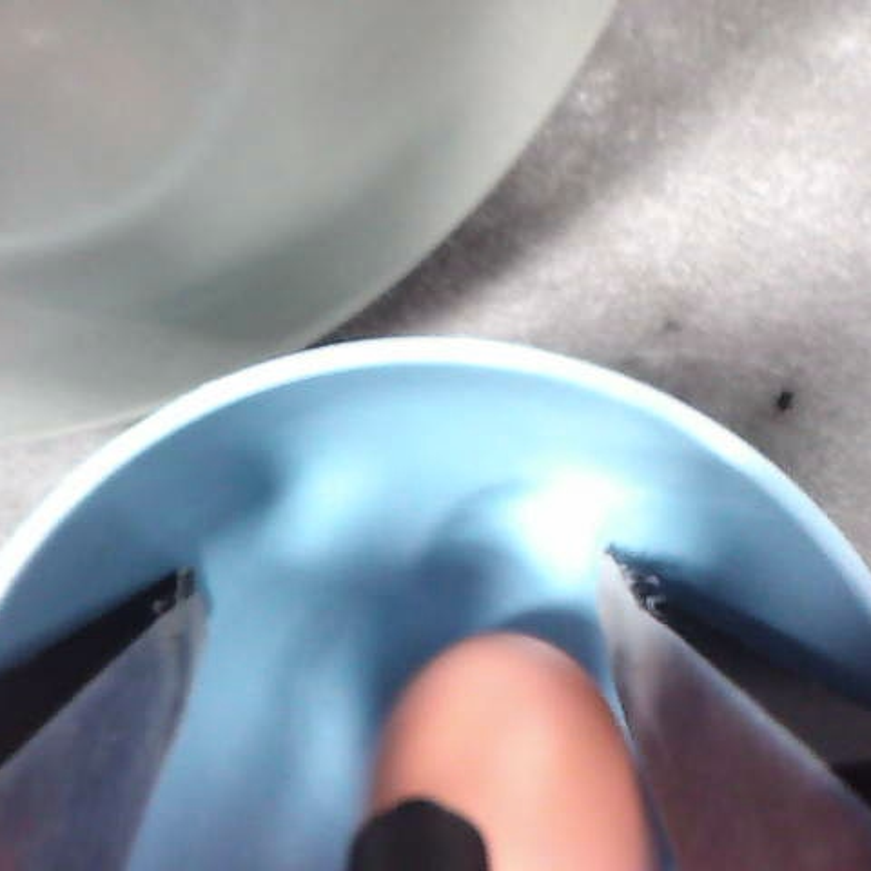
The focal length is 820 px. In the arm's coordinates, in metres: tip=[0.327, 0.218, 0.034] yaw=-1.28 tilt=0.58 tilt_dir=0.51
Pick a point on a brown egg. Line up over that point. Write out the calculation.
Brown egg: at (510, 744)
Spot straight below the gripper: (410, 591)
Offset right in the image ≈ 0.017 m
Offset up in the image ≈ -0.020 m
Image right, in the arm's axes = (cos(yaw), sin(yaw)) = (cos(-1.28), sin(-1.28)) = (0.287, -0.958)
Image up, in the arm's axes = (-sin(yaw), cos(yaw)) = (0.958, 0.287)
Move = offset right × image right + offset up × image up = 0.017 × (0.287, -0.958) + (-0.020) × (0.958, 0.287) = (-0.014, -0.022) m
Target = tip + move = (0.327, 0.218) + (-0.014, -0.022) = (0.313, 0.196) m
Distance to move = √((-0.014)² + (-0.022)²) = 0.026 m
Lined up to begin with (within 0.02 m)? 0.026 ≥ 0.02, so no
